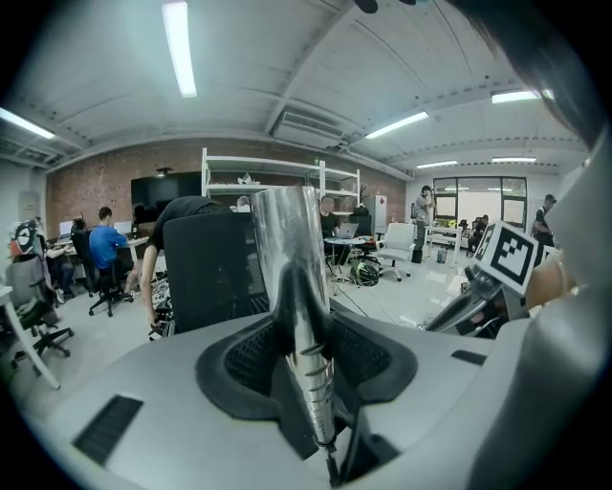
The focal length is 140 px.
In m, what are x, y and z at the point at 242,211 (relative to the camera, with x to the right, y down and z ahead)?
(-1.004, -0.505, 2.190)

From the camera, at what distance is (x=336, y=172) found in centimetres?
291.4

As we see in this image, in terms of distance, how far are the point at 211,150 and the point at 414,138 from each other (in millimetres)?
4706

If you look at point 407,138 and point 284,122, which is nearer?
point 284,122

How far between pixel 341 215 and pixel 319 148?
1809mm

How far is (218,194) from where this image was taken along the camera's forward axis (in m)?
2.389

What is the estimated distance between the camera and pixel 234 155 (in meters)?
2.491

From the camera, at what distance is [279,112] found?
202.1cm

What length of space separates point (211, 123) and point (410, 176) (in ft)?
22.771

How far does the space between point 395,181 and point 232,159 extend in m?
6.022

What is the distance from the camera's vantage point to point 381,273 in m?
2.389

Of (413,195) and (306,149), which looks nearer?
(306,149)

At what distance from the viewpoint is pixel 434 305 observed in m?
1.372

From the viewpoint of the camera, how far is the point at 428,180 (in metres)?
4.643

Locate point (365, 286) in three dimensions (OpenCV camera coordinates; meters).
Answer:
(0.897, 0.655, 2.020)

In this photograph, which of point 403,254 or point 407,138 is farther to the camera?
point 407,138

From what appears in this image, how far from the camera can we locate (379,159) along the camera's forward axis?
4.412 meters

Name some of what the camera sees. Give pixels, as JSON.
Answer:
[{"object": "wand", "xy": [295, 278]}]
